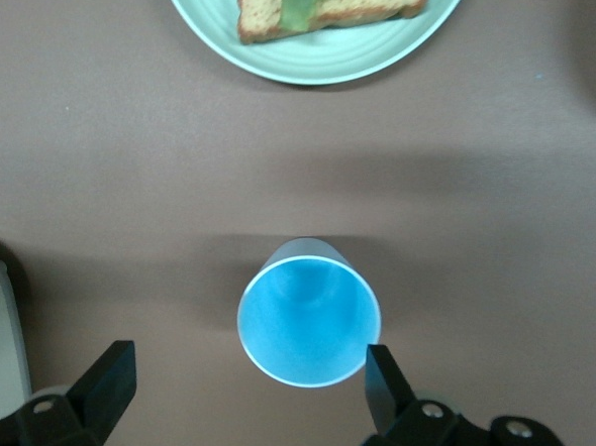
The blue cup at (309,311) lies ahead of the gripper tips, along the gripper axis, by 12.5 cm.
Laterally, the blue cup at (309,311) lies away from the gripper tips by 3.5 cm to the right.
